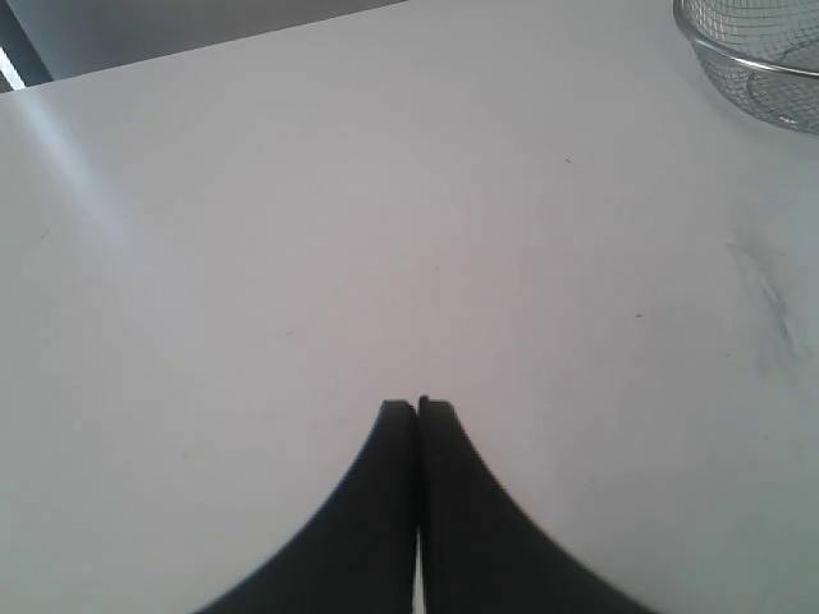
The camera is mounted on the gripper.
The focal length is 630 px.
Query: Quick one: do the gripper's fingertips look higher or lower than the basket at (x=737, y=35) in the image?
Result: Lower
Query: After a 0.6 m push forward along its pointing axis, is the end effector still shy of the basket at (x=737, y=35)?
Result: No
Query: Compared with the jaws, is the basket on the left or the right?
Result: Right
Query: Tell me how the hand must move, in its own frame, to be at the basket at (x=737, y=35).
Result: Right 0.219 m; up 0.075 m; forward 0.356 m
